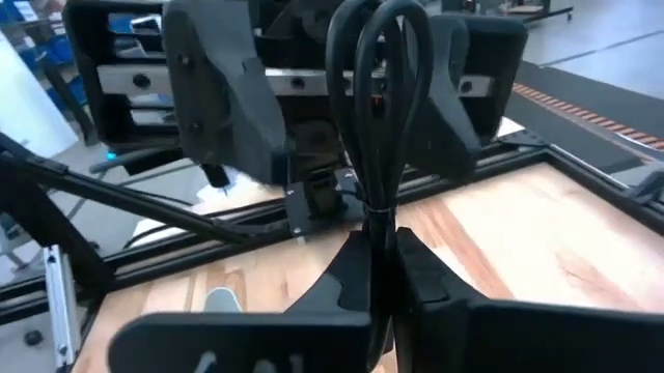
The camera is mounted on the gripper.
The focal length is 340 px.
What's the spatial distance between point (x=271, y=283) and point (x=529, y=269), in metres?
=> 0.336 m
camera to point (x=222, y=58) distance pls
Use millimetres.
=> 108 mm
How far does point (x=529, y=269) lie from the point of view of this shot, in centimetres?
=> 40.5 cm
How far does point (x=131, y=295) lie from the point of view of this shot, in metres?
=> 0.498 m
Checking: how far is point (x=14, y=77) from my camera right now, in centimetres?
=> 277.7 cm
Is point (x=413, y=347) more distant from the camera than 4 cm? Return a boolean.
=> true
